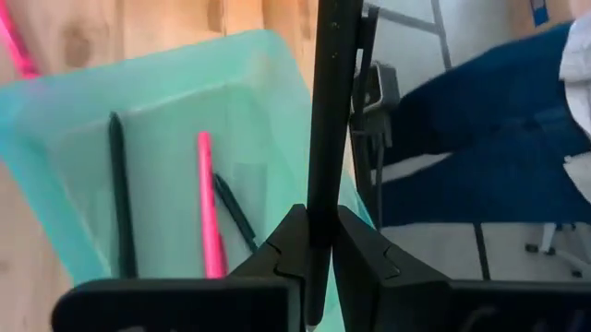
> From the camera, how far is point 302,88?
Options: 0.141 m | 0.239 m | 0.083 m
0.239 m
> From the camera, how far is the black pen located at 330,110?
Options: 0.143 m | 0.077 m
0.077 m
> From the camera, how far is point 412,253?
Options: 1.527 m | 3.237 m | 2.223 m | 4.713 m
1.527 m
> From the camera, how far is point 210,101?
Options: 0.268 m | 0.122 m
0.268 m
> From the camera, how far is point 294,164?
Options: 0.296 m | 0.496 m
0.296 m
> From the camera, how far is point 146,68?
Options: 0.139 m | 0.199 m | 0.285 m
0.199 m
